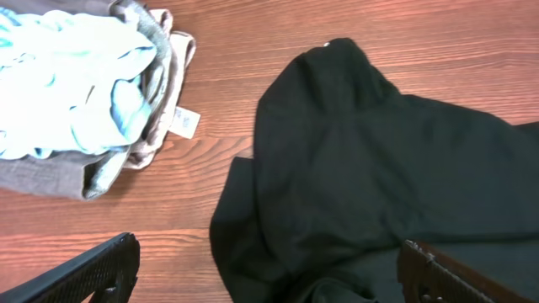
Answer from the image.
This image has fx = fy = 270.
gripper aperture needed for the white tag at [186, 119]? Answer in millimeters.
35
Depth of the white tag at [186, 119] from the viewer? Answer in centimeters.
39.1
